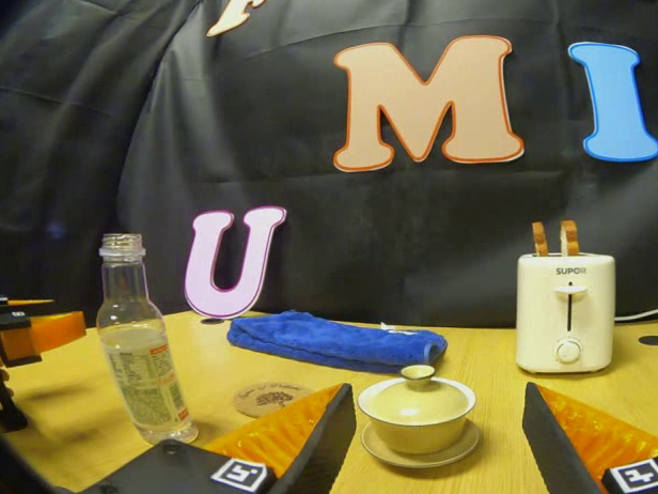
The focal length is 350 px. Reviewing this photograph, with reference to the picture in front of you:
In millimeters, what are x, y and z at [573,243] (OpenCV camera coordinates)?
(335, -5, 388)

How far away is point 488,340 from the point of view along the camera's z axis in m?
0.542

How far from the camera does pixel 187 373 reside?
1.460 feet

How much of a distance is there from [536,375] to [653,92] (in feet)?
2.220

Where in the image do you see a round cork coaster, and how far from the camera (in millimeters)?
[271,399], 351 millimeters

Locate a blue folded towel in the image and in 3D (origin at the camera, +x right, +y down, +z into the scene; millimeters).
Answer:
(335, 341), at (4, 155, 490)

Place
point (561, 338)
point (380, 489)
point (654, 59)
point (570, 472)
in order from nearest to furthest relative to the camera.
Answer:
point (570, 472) < point (380, 489) < point (561, 338) < point (654, 59)

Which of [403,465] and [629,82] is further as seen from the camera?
[629,82]

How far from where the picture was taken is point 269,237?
0.800m

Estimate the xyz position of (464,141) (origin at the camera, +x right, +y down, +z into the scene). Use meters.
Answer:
(0.249, -0.233, 0.595)

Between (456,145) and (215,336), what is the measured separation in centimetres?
63.6

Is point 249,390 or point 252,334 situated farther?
point 252,334

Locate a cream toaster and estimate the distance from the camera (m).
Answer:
(565, 311), 0.321 m

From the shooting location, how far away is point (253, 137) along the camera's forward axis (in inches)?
32.28

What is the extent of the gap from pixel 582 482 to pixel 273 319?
1.982 ft

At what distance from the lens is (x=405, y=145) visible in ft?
2.141

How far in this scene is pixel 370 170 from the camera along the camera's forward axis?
0.694 metres

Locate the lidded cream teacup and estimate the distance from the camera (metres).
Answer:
(417, 407), 0.211 metres

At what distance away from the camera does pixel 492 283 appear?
61.1 centimetres

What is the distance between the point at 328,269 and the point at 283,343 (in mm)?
278

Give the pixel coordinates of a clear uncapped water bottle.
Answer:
[143, 351]

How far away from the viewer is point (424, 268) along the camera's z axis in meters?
0.683
